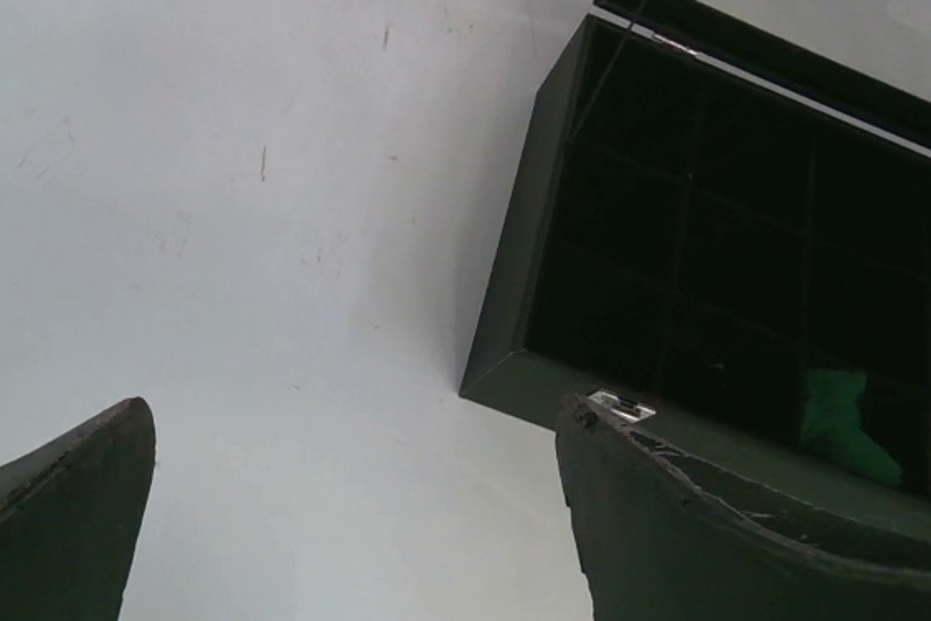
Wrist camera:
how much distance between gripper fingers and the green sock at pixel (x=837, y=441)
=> 359 mm
